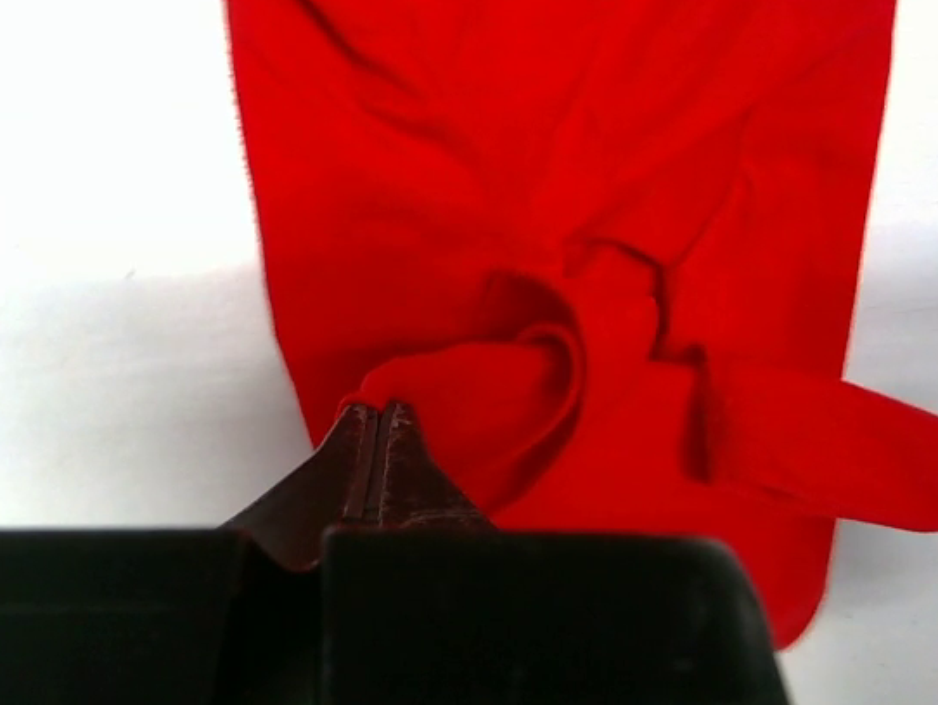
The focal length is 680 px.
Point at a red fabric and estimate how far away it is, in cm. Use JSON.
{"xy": [561, 153], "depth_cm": 23.0}
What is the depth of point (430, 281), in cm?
23.0
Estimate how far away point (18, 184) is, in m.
0.213
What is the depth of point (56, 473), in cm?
23.1
